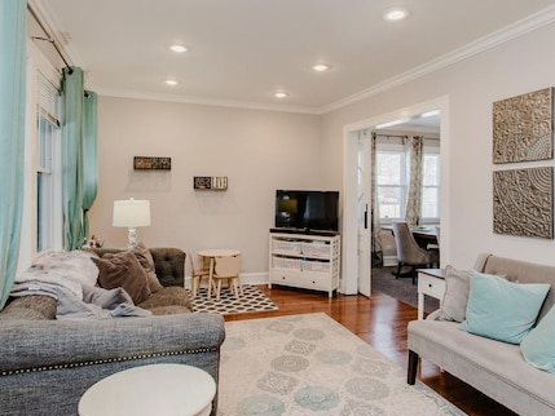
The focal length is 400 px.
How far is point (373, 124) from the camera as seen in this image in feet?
15.1

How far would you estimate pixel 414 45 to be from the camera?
3.21 meters

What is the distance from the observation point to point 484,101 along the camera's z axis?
3.06m

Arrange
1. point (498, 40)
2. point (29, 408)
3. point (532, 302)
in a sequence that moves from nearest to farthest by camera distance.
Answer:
point (29, 408) → point (532, 302) → point (498, 40)

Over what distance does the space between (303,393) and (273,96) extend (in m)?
3.62

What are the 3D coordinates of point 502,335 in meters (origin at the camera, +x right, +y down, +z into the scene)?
(1.34, 0.76, 2.36)

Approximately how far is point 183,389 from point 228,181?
13.6 feet

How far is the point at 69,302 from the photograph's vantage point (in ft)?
6.78

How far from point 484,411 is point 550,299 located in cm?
81

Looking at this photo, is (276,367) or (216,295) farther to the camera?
(216,295)

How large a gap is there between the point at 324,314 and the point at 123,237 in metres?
2.64

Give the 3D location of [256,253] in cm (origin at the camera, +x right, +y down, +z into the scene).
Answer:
(-29, 64, 569)

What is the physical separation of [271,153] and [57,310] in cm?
398

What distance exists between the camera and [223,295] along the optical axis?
16.6 ft

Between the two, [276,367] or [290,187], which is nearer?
[276,367]

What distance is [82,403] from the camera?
4.61ft

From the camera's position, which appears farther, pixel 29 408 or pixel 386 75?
pixel 386 75

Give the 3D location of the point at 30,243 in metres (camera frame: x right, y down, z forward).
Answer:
(-1.56, 0.22, 2.59)

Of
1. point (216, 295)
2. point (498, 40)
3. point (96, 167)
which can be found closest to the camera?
point (498, 40)

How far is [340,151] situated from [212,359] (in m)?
4.00

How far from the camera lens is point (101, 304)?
7.61 ft

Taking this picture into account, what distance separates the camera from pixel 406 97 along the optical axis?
399cm

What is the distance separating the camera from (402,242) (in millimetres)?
5955
